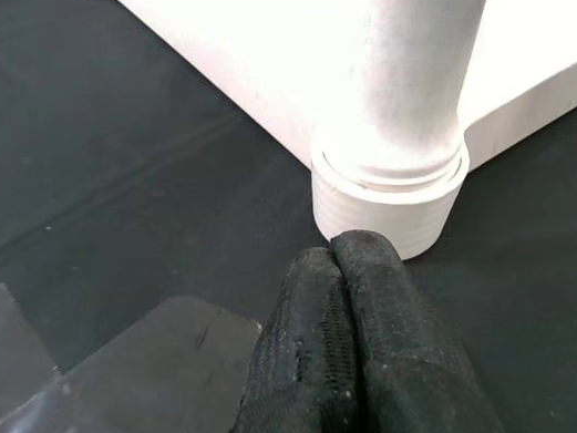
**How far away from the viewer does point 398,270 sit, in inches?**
3.0 inches

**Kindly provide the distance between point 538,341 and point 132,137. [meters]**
0.193 meters

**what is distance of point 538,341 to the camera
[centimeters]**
14.9 centimeters

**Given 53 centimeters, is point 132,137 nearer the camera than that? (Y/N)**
Y

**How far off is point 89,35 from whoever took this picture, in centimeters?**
28.8 centimeters

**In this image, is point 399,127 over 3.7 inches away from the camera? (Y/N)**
Y

